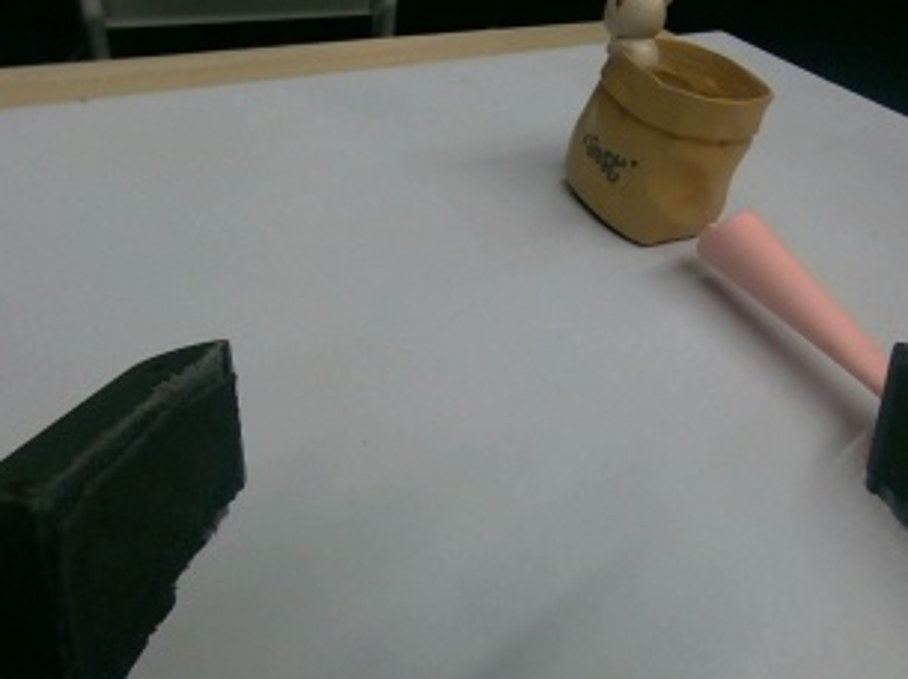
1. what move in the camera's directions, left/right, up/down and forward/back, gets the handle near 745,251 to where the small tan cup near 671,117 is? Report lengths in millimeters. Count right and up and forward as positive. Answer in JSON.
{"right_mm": -32, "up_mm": 57, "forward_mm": -1}
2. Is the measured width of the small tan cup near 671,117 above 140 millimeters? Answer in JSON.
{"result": false}
